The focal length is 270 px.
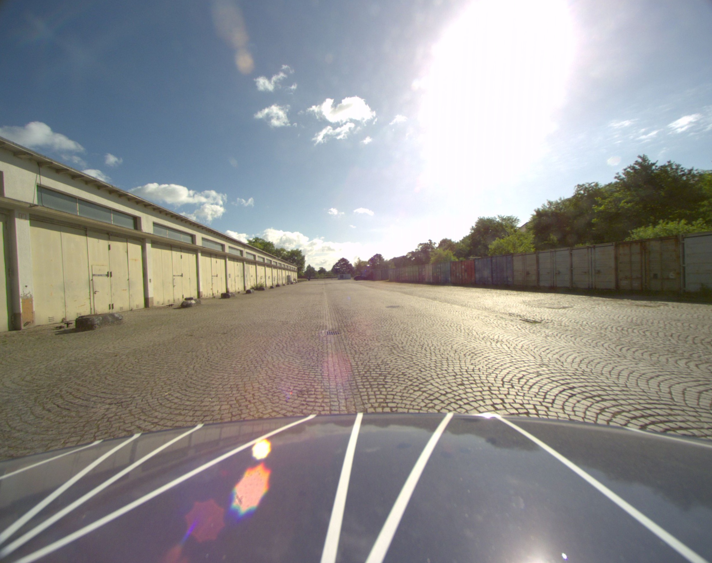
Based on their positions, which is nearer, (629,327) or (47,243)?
(629,327)

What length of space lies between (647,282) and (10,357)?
2209 cm

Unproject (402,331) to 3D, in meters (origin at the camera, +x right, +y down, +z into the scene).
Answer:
(1.37, 1.42, 7.66)

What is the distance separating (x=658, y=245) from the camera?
38.0 feet

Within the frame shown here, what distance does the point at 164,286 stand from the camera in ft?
53.0

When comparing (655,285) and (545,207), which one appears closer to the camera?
(655,285)

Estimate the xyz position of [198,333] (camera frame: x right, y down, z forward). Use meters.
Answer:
(-4.82, 1.60, 8.30)

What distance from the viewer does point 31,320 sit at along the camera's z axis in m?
8.68

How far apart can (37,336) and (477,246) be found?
59836 mm

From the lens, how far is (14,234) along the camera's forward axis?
8351mm

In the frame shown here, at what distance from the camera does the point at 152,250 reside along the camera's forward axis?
15088mm

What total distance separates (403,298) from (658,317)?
11.1m

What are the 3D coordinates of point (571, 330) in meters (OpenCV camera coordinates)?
(5.86, 1.34, 7.15)

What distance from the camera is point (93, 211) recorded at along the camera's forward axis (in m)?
11.4

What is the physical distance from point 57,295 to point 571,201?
166 ft

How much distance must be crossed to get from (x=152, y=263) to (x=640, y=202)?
139 ft

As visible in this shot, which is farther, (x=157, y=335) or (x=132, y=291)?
(x=132, y=291)

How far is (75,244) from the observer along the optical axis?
412 inches

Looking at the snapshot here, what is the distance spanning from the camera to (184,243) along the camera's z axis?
17.8m

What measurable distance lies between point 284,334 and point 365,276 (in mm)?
68498

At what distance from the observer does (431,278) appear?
36.2 metres

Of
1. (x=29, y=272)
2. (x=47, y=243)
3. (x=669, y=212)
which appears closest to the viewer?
(x=29, y=272)

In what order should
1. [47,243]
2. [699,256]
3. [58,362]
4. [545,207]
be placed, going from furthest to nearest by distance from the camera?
[545,207] > [699,256] > [47,243] > [58,362]
